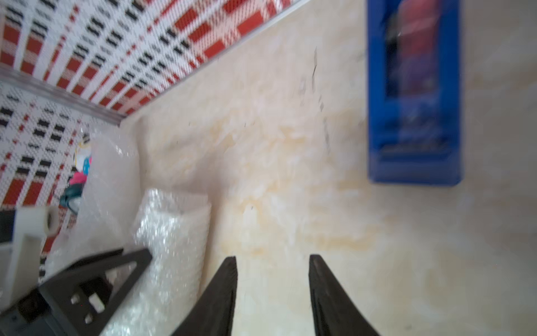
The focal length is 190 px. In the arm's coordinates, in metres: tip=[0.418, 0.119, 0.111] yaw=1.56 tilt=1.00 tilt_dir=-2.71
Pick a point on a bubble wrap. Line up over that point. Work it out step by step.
Bubble wrap: pixel (170, 230)
Where the gripper would land: (335, 263)
Error right in the image ≈ -0.167 m
Error up in the image ≈ 0.029 m
Image right, in the arm's axes = (cos(yaw), sin(yaw)) = (cos(1.56), sin(1.56)) = (0.011, 1.000)
Image up, in the arm's axes = (-sin(yaw), cos(yaw)) = (-1.000, 0.011)
Move = error right × image right + error up × image up = -0.167 × (0.011, 1.000) + 0.029 × (-1.000, 0.011) = (-0.031, -0.167) m
New position = tip + move = (0.418, 0.119) + (-0.031, -0.167) = (0.387, -0.048) m
Distance to move = √((-0.031)² + (-0.167)²) = 0.170 m
Lined up before moving (within 0.02 m)? 0.170 ≥ 0.02, so no
